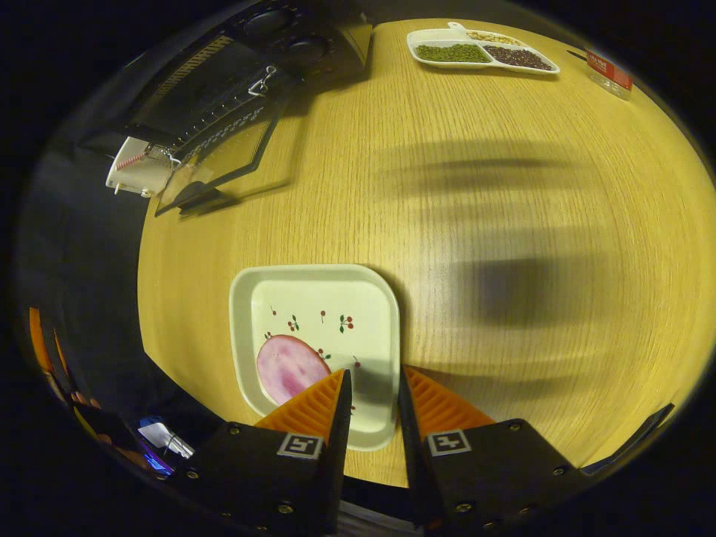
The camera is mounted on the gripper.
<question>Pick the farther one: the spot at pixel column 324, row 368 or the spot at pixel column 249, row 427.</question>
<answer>the spot at pixel column 324, row 368</answer>
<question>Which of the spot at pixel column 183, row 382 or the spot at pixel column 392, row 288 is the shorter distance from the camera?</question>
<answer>the spot at pixel column 392, row 288</answer>
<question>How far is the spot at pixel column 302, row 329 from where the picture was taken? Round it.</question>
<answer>16 cm</answer>
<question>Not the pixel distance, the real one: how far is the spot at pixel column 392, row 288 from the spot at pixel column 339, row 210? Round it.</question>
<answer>7 cm</answer>
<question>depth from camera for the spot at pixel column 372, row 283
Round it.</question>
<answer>14 cm</answer>
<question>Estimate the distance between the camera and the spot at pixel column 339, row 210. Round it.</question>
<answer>16 cm</answer>
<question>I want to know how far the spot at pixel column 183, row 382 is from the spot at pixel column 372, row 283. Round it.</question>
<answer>36 cm</answer>
